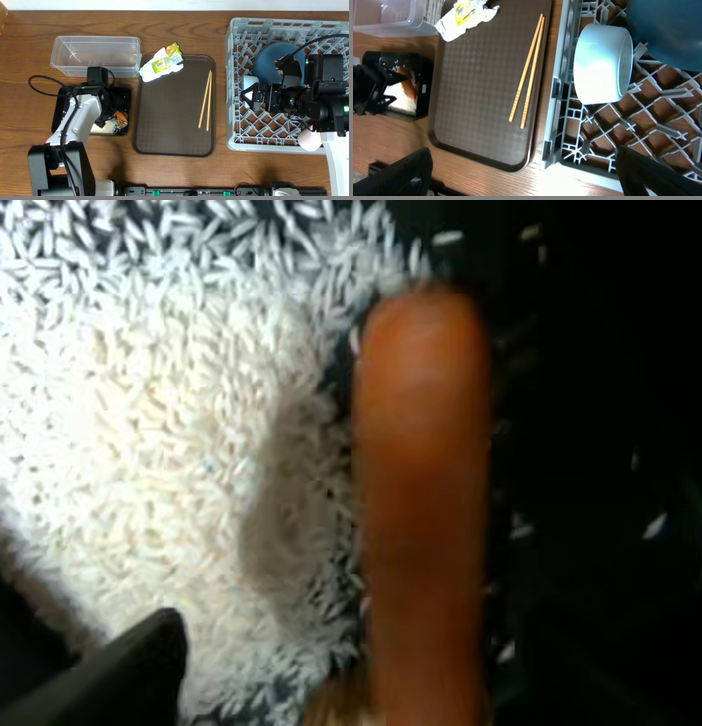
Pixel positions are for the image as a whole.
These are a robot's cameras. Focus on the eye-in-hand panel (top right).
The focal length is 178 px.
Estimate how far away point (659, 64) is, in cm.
29.0
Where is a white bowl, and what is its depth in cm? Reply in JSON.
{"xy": [604, 62], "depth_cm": 20.4}
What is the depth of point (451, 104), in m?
0.46
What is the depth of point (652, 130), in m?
0.28
